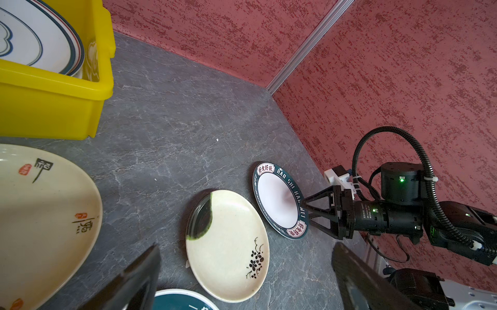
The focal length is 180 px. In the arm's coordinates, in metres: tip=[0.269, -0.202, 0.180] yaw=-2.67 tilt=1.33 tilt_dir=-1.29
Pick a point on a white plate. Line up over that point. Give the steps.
White plate: at (50, 201)
Spot straight below the gripper: (149, 302)
Gap right in the image ≈ -0.127 m
Gap up in the image ≈ 0.068 m
Image right, in the arm's axes = (cos(yaw), sin(yaw)) = (cos(-2.67), sin(-2.67)) = (-0.891, -0.454)
Image up, in the arm's axes = (-sin(yaw), cos(yaw)) = (0.454, -0.891)
Move = gap right × image right + gap up × image up = -0.127 × (-0.891, -0.454) + 0.068 × (0.454, -0.891) = (0.144, -0.003) m
New position = tip + move = (0.269, -0.202) + (0.144, -0.003) = (0.413, -0.205) m
Length of the move = √(0.144² + (-0.003)²) = 0.144 m
Lined up already (within 0.02 m)? 0.144 ≥ 0.02, so no
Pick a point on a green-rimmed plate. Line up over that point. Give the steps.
Green-rimmed plate: at (277, 191)
Spot straight below the gripper: (149, 302)
Gap right in the image ≈ 0.222 m
Gap up in the image ≈ 0.221 m
Image right, in the arm's axes = (cos(yaw), sin(yaw)) = (cos(-2.67), sin(-2.67)) = (-0.891, -0.454)
Image up, in the arm's axes = (-sin(yaw), cos(yaw)) = (0.454, -0.891)
Move = gap right × image right + gap up × image up = 0.222 × (-0.891, -0.454) + 0.221 × (0.454, -0.891) = (-0.097, -0.298) m
New position = tip + move = (0.269, -0.202) + (-0.097, -0.298) = (0.172, -0.500) m
Length of the move = √((-0.097)² + (-0.298)²) = 0.313 m
Lined up already (within 0.02 m)? 0.313 ≥ 0.02, so no
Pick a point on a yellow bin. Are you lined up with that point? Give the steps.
Yellow bin: at (50, 103)
Spot straight below the gripper: (149, 302)
Gap right in the image ≈ -0.163 m
Gap up in the image ≈ 0.127 m
Image right, in the arm's axes = (cos(yaw), sin(yaw)) = (cos(-2.67), sin(-2.67)) = (-0.891, -0.454)
Image up, in the arm's axes = (-sin(yaw), cos(yaw)) = (0.454, -0.891)
Move = gap right × image right + gap up × image up = -0.163 × (-0.891, -0.454) + 0.127 × (0.454, -0.891) = (0.203, -0.039) m
New position = tip + move = (0.269, -0.202) + (0.203, -0.039) = (0.472, -0.241) m
Length of the move = √(0.203² + (-0.039)²) = 0.207 m
Lined up (within 0.02 m)? 0.207 ≥ 0.02, so no
